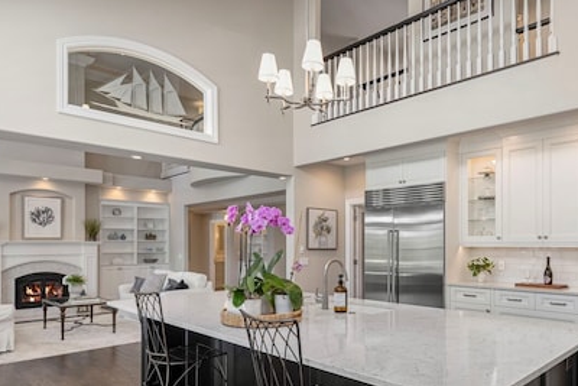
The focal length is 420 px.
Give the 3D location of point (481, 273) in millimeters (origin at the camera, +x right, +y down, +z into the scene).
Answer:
(2350, 983, 4862)

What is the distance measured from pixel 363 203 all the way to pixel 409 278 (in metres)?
1.84

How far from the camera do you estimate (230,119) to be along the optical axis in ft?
19.6

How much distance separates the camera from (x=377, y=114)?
5.45 metres

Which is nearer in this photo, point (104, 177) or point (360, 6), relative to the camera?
point (360, 6)

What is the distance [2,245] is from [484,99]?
28.7 feet

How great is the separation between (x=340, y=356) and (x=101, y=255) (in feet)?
32.2

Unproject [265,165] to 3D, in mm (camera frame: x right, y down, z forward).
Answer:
(-312, -368, 6226)

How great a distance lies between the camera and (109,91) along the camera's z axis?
5063 millimetres

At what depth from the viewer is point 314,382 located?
2370mm

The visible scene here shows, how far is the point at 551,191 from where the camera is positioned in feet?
13.7

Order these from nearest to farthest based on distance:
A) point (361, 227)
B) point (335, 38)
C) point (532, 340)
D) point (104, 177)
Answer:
point (532, 340) < point (361, 227) < point (335, 38) < point (104, 177)

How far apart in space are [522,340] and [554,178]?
287cm

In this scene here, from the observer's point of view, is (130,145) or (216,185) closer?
(130,145)

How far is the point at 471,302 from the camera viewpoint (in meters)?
4.52

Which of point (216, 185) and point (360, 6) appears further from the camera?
point (216, 185)

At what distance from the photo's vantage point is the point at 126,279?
10547 mm

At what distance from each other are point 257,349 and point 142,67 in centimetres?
427

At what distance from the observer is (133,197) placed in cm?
1097

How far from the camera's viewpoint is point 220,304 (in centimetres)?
355

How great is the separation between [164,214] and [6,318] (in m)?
5.96

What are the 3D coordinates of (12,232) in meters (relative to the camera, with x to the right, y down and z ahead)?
(-5.35, 0.82, 8.87)

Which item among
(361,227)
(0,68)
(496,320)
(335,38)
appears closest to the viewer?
(496,320)
